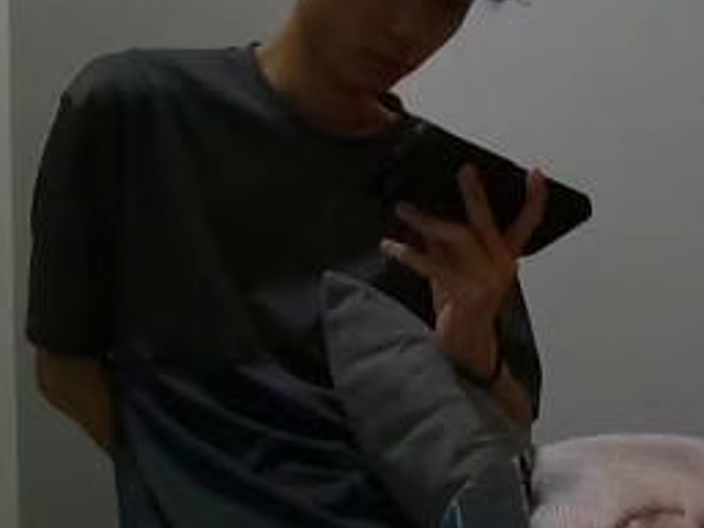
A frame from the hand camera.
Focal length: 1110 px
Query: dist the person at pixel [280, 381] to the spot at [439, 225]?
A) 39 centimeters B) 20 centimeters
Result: B
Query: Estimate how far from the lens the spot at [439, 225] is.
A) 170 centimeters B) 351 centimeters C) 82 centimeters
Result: C
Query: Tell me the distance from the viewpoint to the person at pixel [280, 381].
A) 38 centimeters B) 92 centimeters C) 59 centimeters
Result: B
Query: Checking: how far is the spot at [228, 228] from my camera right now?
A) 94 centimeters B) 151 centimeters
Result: A
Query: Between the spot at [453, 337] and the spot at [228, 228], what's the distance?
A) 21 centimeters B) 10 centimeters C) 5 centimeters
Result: A
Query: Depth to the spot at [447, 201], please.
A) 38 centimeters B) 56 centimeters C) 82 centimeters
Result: C
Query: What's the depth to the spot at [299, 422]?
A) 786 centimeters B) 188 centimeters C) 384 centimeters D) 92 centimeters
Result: D
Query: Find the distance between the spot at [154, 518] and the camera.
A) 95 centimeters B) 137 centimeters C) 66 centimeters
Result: A
